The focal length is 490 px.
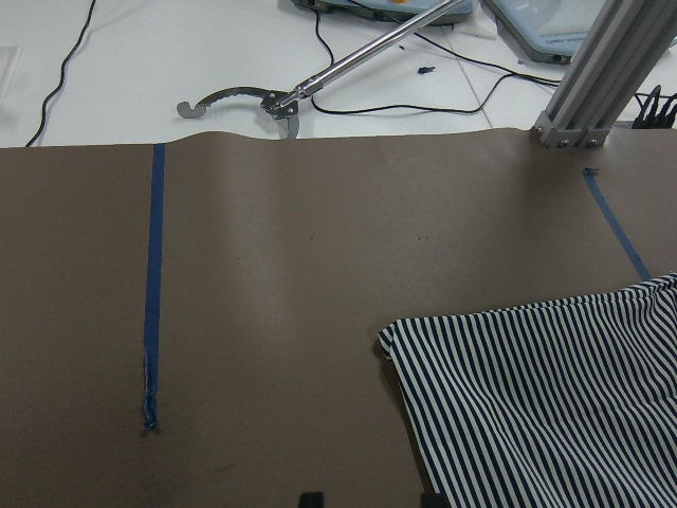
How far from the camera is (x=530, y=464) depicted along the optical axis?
314 millimetres

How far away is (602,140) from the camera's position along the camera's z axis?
49.5 cm

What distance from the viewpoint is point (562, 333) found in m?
0.37

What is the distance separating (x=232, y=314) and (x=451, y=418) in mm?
167

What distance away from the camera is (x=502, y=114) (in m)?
0.69

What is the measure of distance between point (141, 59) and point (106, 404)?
52.6 centimetres

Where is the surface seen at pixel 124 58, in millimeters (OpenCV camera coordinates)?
(-292, -269, 667)

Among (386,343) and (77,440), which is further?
(386,343)

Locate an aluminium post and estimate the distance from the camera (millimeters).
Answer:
[592,73], 423 millimeters

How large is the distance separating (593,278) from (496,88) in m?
0.41

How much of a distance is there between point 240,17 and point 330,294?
566mm

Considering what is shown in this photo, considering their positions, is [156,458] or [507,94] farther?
[507,94]

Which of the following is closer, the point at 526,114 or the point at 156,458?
the point at 156,458

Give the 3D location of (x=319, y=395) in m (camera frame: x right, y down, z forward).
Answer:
(-0.013, 0.092, 0.328)

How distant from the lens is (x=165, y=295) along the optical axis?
356mm

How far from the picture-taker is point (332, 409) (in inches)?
12.76

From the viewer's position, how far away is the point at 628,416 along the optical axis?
34.0 cm

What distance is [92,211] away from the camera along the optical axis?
39.1 cm
